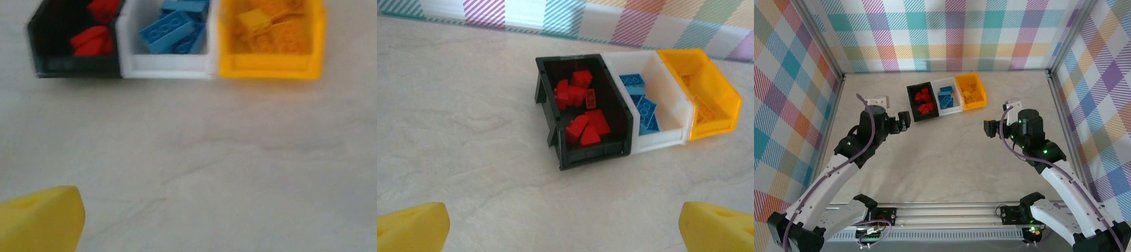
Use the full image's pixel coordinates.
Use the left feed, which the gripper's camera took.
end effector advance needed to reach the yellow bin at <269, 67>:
0.28m.
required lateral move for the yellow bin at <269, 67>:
Right.
